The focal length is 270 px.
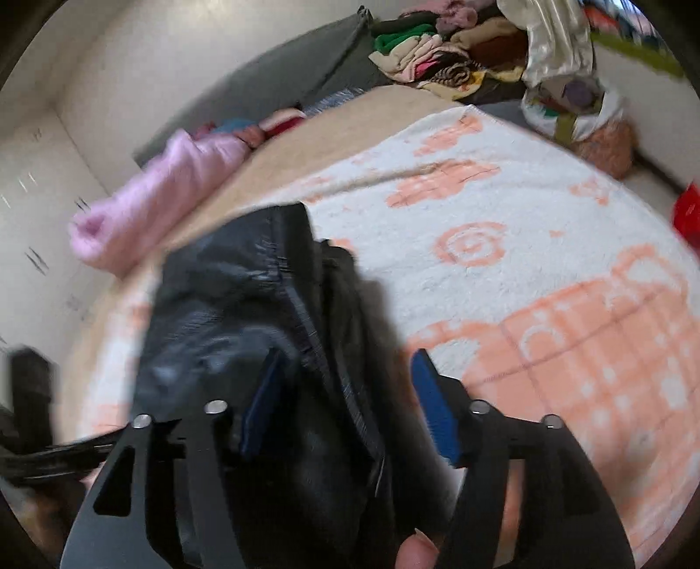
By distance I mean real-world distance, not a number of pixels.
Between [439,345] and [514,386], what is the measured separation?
5.7 cm

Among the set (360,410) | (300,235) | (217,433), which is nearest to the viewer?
(217,433)

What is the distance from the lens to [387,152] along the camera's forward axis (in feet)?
1.433

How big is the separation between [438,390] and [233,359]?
0.330 feet

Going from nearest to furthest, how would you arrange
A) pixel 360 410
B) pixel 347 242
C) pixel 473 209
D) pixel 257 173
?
pixel 360 410 → pixel 473 209 → pixel 347 242 → pixel 257 173

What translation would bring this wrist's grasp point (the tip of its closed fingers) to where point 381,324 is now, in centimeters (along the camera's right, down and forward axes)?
(2.4, -0.8, 7.1)

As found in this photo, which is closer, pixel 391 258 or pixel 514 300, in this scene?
pixel 514 300

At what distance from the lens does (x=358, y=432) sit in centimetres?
10.4

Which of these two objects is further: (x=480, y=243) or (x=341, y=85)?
(x=341, y=85)

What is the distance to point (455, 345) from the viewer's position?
0.161m

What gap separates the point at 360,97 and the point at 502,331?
5.077 ft

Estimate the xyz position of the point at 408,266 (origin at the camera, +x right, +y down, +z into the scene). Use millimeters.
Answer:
(52, -18, 228)

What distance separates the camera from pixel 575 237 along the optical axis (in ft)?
0.528

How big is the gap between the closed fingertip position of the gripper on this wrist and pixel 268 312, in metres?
0.048

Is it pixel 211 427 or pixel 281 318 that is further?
pixel 281 318

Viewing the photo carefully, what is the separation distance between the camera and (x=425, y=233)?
0.248 metres

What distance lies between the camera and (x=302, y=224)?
0.162 metres

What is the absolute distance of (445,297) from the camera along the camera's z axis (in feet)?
0.623

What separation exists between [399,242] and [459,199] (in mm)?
85

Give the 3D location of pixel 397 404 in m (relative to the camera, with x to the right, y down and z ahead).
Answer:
(0.030, 0.071, 0.151)

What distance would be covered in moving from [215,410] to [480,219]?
25.1 cm

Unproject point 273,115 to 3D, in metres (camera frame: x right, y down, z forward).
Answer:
(-0.482, -1.103, 1.423)

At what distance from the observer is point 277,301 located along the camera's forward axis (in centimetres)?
13.4

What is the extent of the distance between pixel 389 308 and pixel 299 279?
93mm

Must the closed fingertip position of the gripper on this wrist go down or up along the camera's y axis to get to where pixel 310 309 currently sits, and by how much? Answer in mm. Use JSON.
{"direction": "up", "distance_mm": 26}

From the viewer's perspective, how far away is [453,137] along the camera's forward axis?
14.59 inches

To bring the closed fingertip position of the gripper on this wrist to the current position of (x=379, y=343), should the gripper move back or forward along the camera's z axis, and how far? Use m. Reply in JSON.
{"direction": "forward", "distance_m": 0.060}
